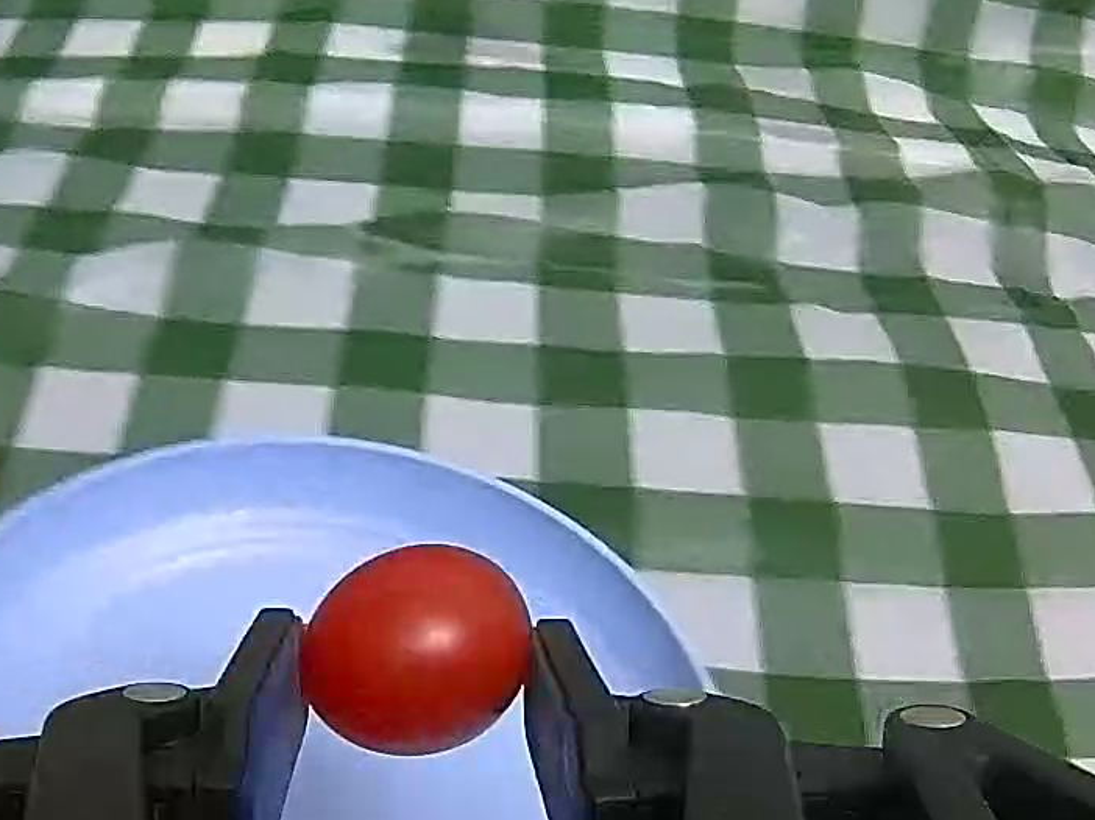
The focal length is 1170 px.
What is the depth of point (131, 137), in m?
0.452
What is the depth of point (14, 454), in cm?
33.4
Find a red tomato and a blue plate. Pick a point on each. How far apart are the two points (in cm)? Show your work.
Red tomato: pixel (414, 649), depth ≈ 13.1 cm
Blue plate: pixel (114, 574), depth ≈ 29.0 cm
Gap in the image plane ≈ 8.0 cm
Depth gap = 29.0 - 13.1 = 15.9 cm
Distance = sqrt(gap in the image plane^2 + depth gap^2) = sqrt(8.0^2 + 15.9^2) = 17.8 cm
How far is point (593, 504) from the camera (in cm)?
32.5
